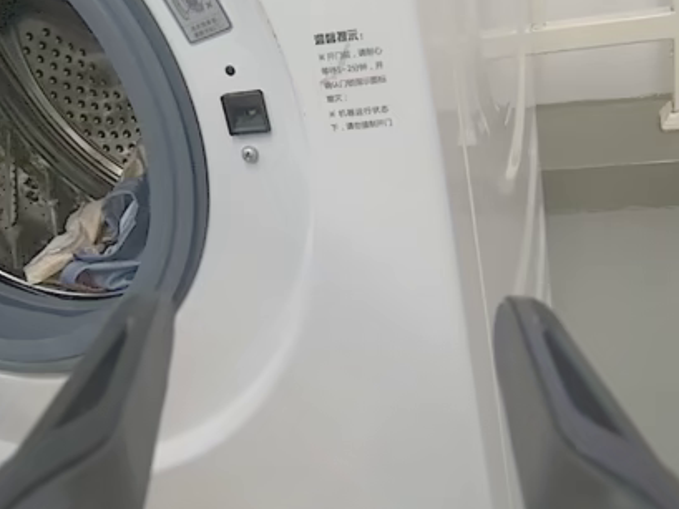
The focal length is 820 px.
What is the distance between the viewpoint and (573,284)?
0.916m

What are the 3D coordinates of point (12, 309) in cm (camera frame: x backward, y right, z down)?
(-54.2, -22.2, 3.7)

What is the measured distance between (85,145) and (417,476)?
1.576 ft

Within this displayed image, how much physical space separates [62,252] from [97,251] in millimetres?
28

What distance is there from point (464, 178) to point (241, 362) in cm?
16.7

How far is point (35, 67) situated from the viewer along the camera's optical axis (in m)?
0.730

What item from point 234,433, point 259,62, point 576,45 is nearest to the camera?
point 259,62

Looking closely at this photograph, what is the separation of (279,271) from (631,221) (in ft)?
2.305

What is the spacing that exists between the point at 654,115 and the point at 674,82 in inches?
1.88

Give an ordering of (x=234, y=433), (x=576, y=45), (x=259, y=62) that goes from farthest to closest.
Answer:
(x=576, y=45) → (x=234, y=433) → (x=259, y=62)

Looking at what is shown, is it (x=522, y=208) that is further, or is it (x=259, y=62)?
(x=522, y=208)

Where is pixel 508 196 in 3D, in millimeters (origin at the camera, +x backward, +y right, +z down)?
(-530, 108, -38)

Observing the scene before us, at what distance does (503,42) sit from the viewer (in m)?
0.516

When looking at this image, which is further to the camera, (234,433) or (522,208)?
(522,208)

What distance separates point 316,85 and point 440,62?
0.054 metres

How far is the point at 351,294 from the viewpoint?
39.5cm

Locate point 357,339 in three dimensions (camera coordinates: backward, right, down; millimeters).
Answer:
(-408, 8, 41)

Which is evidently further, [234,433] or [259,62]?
[234,433]

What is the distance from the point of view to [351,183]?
1.189ft

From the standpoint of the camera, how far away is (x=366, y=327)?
1.320 ft

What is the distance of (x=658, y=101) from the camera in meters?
1.063

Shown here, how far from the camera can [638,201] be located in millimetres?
1003

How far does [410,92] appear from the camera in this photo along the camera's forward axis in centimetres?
33.4
